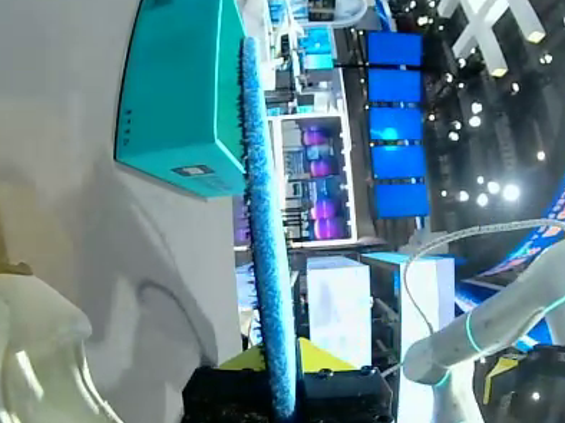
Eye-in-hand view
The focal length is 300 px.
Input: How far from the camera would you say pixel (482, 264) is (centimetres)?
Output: Approx. 492 cm.
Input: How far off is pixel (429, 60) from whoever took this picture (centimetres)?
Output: Approx. 609 cm.
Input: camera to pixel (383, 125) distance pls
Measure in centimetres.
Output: Approx. 665 cm.
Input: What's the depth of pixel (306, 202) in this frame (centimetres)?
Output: Approx. 660 cm.
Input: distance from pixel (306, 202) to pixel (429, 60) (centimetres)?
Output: Approx. 464 cm.
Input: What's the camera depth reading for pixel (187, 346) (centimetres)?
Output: Approx. 50 cm.
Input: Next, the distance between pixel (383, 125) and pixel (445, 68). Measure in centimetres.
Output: Approx. 207 cm.
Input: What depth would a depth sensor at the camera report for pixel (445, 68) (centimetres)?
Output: Approx. 556 cm.
